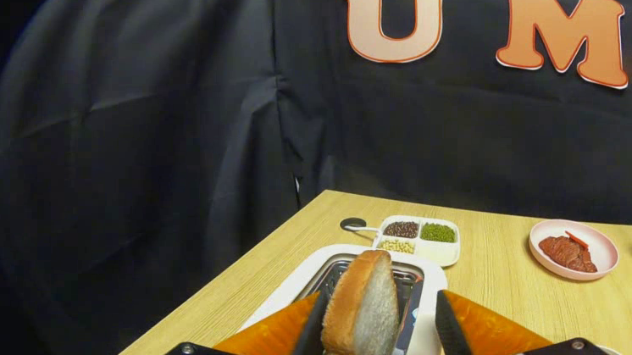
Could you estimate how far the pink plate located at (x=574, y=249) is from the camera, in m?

~0.319 m

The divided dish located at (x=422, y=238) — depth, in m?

~0.481 m

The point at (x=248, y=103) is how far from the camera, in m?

~0.843 m

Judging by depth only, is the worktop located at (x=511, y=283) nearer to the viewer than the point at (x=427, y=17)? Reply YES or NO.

YES

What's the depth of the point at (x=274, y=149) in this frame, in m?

~0.941 m

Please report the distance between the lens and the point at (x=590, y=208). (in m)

~0.470 m

